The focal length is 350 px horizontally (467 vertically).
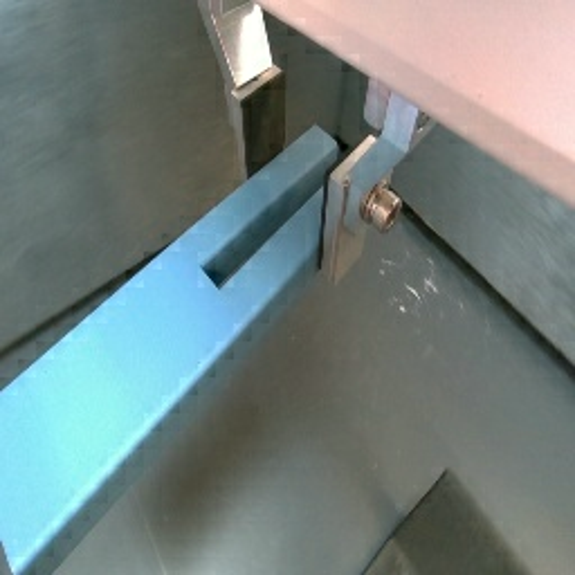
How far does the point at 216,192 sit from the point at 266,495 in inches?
6.80

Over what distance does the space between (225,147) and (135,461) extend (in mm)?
214

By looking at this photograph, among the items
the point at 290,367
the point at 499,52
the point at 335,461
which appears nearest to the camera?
the point at 499,52

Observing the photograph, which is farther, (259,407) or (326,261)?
(259,407)

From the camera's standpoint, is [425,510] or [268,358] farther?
[268,358]

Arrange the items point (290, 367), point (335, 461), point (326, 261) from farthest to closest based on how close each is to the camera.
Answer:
point (290, 367) > point (335, 461) > point (326, 261)

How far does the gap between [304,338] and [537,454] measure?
151 millimetres

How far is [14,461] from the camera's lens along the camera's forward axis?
9.5 cm

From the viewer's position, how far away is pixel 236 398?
221 millimetres

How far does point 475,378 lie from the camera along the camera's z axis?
230 mm

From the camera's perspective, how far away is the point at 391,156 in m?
0.12

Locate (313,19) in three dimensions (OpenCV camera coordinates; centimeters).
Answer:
(0.8, -4.7, 8.1)

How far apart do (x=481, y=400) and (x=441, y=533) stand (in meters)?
0.08

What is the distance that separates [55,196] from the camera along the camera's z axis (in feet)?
0.75

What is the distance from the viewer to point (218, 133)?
0.28m

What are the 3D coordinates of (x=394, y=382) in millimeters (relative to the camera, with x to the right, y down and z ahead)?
(74, 47, 228)

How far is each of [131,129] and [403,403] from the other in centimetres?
23.1

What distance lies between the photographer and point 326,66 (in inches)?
12.39

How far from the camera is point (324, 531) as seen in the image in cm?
18.8

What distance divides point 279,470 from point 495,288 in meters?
0.18

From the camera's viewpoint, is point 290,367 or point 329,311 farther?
point 329,311

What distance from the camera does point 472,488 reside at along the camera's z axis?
19.9 cm

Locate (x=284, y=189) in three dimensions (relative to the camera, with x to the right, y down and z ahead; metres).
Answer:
(0.001, -0.031, 0.148)
